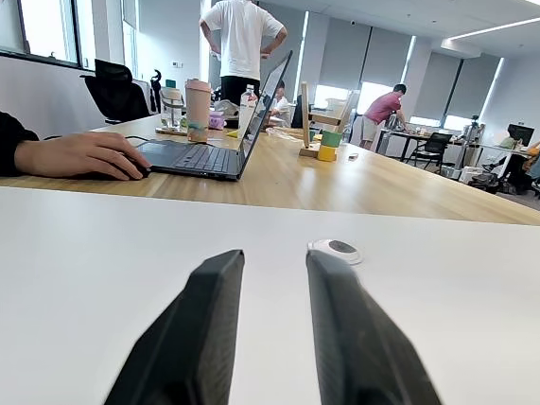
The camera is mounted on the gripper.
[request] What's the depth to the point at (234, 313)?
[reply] 8.0 centimeters
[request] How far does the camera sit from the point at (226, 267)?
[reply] 7.8 centimeters
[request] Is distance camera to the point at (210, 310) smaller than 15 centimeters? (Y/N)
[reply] Y
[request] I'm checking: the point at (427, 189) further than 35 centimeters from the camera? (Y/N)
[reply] Y
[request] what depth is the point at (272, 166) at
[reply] 74.0 centimeters
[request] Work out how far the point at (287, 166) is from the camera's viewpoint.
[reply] 77.1 centimeters
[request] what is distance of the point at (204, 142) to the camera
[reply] 89.3 centimeters
